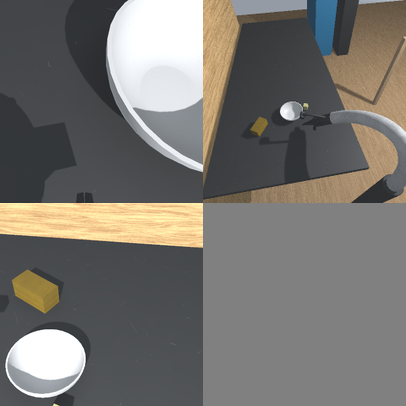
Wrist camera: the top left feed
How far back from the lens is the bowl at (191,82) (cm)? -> 21.4 centimetres
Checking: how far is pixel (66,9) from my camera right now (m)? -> 0.212 metres
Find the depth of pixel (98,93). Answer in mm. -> 186 millimetres
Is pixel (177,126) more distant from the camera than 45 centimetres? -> No
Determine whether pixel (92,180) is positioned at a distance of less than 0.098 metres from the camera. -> No
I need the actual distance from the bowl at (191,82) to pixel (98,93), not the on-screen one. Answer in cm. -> 8.7 centimetres
